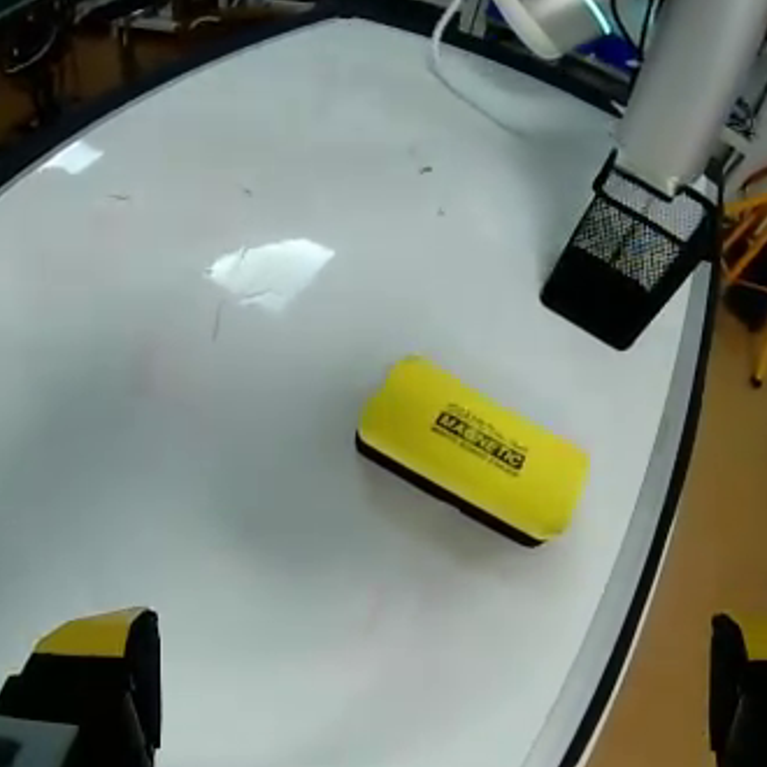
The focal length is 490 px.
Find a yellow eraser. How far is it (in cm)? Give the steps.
Position in the image: (431, 431)
Endpoints: (373, 396), (574, 509)
Size in pixels = √((574 - 373)² + (509 - 396)²) = 231 px
Actual size ≈ 10.8 cm
Distance = focal length × actual size / size in pixels = 490 × 10.8 / 231 = 22.9 cm
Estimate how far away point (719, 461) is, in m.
1.292
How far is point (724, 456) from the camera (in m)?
1.304
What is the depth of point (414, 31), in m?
0.564
